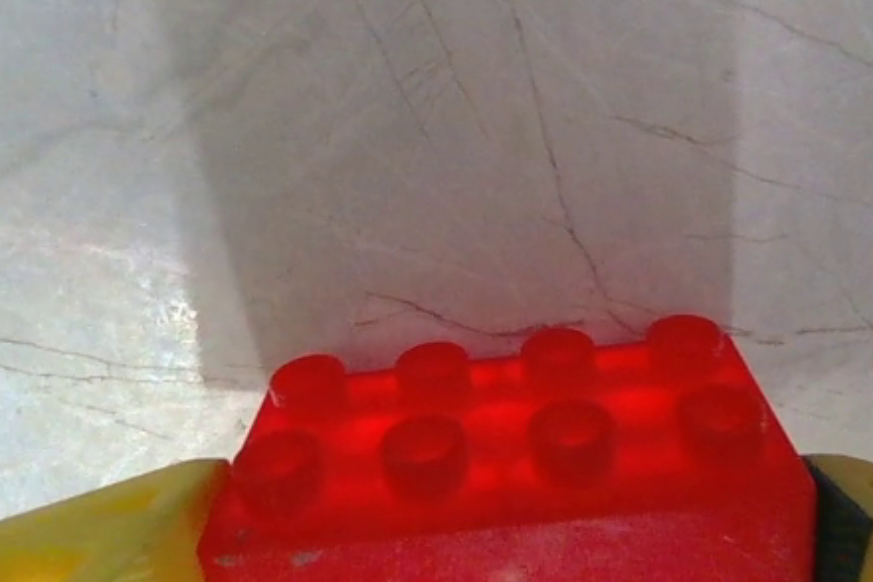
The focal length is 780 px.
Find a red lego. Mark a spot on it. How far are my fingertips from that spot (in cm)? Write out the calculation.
Where the fingertips would meet: at (514, 502), depth ≈ 9.3 cm
Red lego: at (434, 507), depth ≈ 8.0 cm
Forward = object depth − fingertip depth = 8.0 − 9.3 = -1.3 cm
Right of the fingertips ≈ -0.8 cm
Down from the fingertips ≈ -0.4 cm
Distance = √(forward² + right² + down²) = √((-1.3)² + (-0.8)² + (-0.4)²) = 1.6 cm
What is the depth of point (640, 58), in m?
0.092
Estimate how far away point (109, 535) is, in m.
0.072
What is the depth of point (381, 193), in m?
0.098
